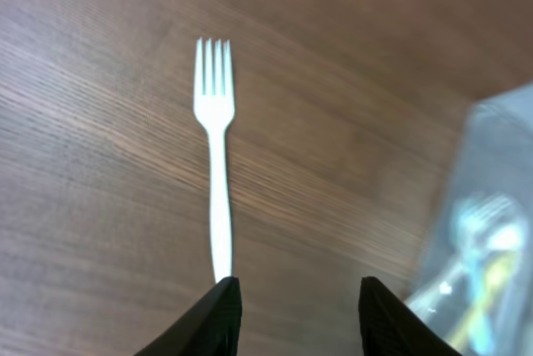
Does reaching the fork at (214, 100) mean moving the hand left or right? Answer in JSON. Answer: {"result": "left"}
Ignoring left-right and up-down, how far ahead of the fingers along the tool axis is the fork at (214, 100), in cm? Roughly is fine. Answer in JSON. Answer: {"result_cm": 17}
